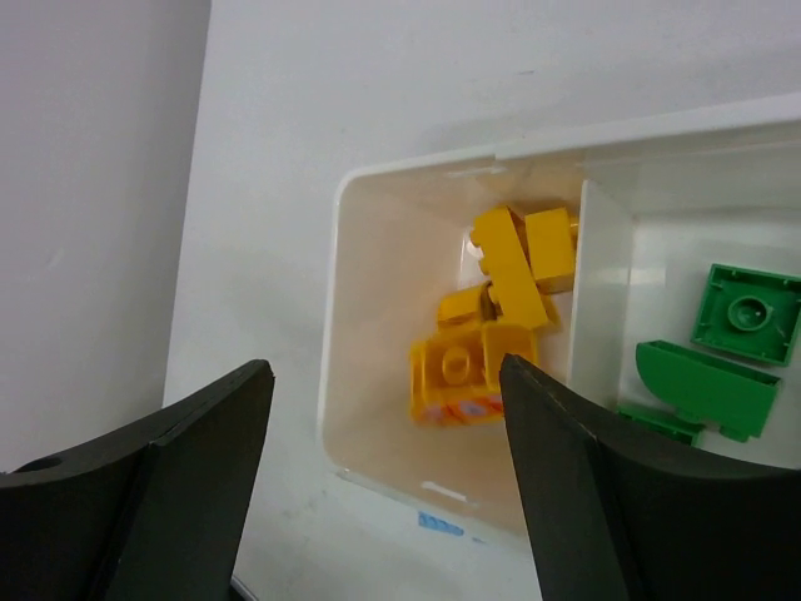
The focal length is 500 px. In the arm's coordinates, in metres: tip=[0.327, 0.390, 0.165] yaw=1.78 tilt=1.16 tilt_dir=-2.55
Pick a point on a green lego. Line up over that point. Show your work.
Green lego: at (749, 312)
Where the gripper would land: (570, 368)
Offset right in the image ≈ 0.081 m
Offset up in the image ≈ 0.019 m
Image right, in the arm's axes = (cos(yaw), sin(yaw)) = (cos(1.78), sin(1.78)) = (-0.208, 0.978)
Image up, in the arm's axes = (-sin(yaw), cos(yaw)) = (-0.978, -0.208)
Move = offset right × image right + offset up × image up = 0.081 × (-0.208, 0.978) + 0.019 × (-0.978, -0.208) = (-0.035, 0.075) m
Goal = tip + move = (0.327, 0.390) + (-0.035, 0.075) = (0.292, 0.465) m
Length of the move = √((-0.035)² + 0.075²) = 0.083 m
Already lined up (within 0.02 m)? 0.083 ≥ 0.02, so no
